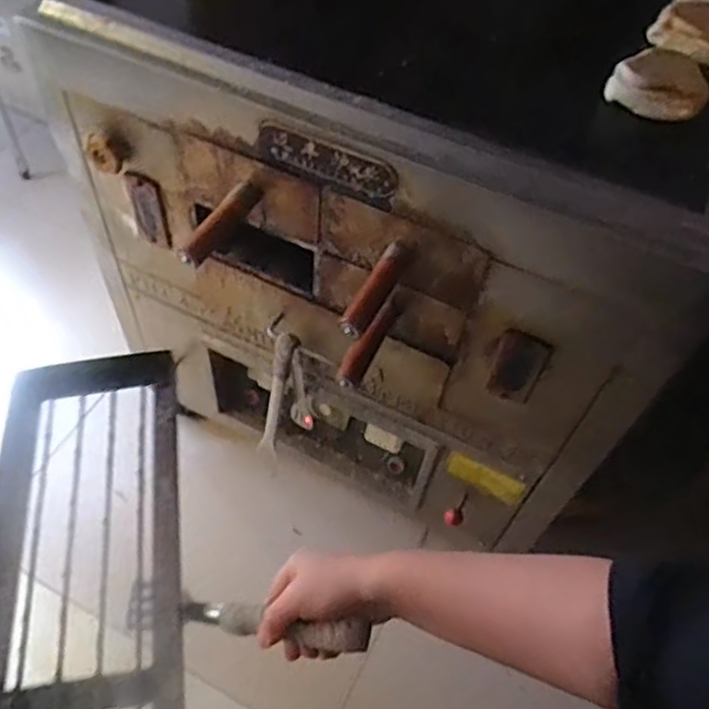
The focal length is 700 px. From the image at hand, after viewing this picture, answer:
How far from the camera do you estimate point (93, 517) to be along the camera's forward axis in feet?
2.113

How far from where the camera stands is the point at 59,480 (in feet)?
2.207

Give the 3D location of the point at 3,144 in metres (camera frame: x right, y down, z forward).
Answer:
(-1.046, -0.619, 2.074)

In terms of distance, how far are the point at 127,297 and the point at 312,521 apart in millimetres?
612

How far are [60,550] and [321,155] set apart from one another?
487 millimetres

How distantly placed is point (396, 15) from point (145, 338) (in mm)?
730

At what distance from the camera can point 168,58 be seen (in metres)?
0.803

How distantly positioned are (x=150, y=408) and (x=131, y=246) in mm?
470

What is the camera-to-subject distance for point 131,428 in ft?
2.337

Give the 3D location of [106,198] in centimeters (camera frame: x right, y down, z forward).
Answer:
(-37.2, -23.1, 104.6)

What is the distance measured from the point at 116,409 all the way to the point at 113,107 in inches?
15.54

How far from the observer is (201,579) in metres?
1.516

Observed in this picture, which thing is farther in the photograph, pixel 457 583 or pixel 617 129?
pixel 617 129

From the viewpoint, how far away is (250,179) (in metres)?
0.854

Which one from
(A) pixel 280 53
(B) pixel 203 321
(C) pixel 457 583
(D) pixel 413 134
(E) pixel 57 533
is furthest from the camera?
(B) pixel 203 321

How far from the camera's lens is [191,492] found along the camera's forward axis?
151.9 cm

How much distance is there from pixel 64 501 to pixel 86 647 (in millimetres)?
150

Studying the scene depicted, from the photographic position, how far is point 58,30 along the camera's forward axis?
0.838 metres

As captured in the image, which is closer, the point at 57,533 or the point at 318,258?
the point at 57,533

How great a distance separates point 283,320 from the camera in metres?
1.050

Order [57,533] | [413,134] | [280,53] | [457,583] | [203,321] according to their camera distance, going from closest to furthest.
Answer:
[457,583] < [57,533] < [413,134] < [280,53] < [203,321]

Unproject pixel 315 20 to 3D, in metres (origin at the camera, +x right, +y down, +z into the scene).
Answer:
(-0.047, -0.382, 0.834)

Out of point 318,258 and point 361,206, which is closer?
point 361,206
